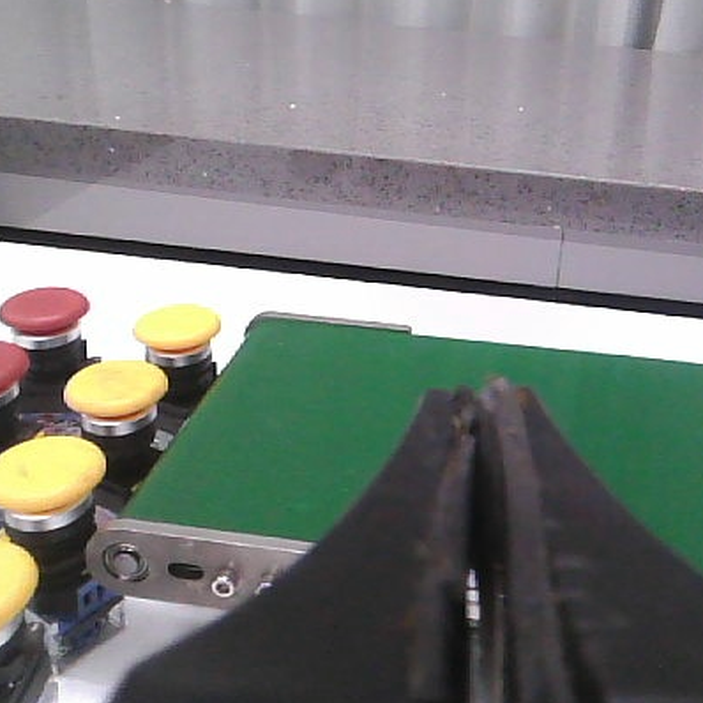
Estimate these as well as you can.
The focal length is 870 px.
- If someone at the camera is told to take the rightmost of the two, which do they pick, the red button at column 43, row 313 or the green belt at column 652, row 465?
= the green belt
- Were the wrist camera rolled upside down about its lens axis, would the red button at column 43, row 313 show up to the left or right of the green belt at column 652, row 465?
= right
